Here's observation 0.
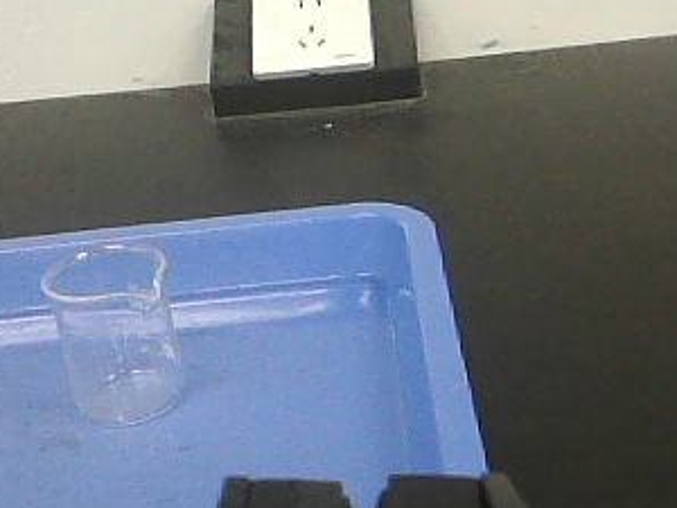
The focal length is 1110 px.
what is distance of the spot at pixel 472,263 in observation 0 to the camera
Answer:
approx. 55.6 centimetres
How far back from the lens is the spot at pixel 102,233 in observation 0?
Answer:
approx. 55.7 centimetres
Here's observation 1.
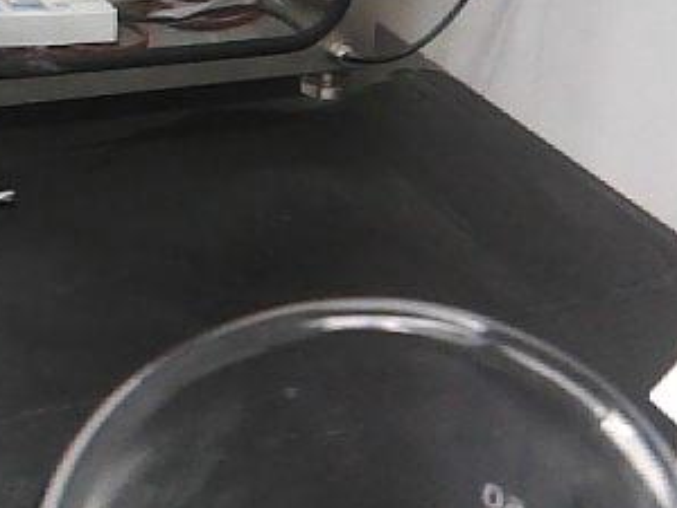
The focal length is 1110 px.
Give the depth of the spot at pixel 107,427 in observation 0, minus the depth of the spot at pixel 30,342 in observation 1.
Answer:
-28.4 centimetres
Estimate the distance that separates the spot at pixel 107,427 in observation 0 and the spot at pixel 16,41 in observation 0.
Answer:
approx. 51.0 centimetres
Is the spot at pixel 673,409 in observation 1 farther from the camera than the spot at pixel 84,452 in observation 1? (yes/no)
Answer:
yes
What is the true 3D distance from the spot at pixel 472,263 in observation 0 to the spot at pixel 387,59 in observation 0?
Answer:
approx. 27.9 centimetres
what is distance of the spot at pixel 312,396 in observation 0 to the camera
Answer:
approx. 46.6 centimetres
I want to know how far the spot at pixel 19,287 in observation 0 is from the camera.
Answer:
approx. 55.2 centimetres
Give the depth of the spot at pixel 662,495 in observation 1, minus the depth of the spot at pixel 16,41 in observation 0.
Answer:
-77.6 centimetres
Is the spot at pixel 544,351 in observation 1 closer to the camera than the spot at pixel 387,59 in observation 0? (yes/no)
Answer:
yes
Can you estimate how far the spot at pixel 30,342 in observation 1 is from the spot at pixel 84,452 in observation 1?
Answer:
approx. 65.8 centimetres
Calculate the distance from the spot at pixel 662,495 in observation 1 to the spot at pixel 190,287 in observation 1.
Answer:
approx. 72.0 centimetres
